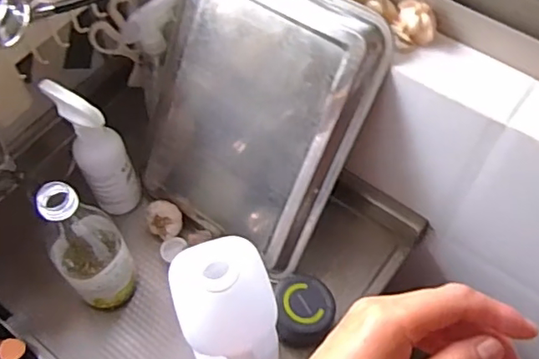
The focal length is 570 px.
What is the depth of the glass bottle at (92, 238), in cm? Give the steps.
Opposite edges: (45, 184), (123, 306)
Real span ~ 18.3 cm
Apparent span = sqrt((123 - 45)**2 + (306 - 184)**2) = 145 px
Depth = focal length * real span / apparent span = 570 * 18.3 / 145 = 71.9 cm
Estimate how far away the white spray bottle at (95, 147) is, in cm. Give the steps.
Opposite edges: (51, 80), (118, 216)
Real span ~ 20.8 cm
Apparent span = sqrt((118 - 51)**2 + (216 - 80)**2) = 152 px
Depth = focal length * real span / apparent span = 570 * 20.8 / 152 = 78.0 cm
